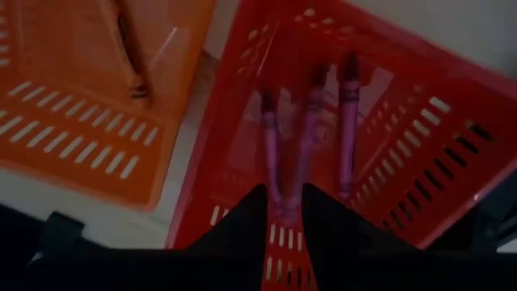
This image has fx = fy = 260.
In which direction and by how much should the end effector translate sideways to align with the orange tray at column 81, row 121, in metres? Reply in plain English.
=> The off-center distance of the orange tray at column 81, row 121 from the gripper centerline is 0.108 m left.
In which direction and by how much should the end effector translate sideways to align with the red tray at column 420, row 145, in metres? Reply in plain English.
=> The off-center distance of the red tray at column 420, row 145 from the gripper centerline is 0.074 m right.
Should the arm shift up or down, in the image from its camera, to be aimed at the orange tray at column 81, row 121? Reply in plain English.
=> For pointing at the orange tray at column 81, row 121, the required shift in the wrist image is up.
